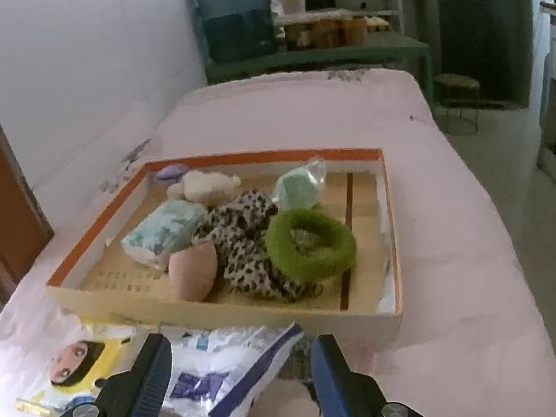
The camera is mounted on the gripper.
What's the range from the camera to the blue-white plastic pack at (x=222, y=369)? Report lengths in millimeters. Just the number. 184
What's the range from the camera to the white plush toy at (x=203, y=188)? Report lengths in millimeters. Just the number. 354
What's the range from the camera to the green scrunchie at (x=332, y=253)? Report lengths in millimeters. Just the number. 258
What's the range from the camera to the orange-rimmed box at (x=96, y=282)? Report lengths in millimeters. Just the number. 336
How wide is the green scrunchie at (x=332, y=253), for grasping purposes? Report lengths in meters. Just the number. 0.069
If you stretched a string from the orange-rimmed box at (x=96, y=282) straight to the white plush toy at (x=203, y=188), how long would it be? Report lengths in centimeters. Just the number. 14.3
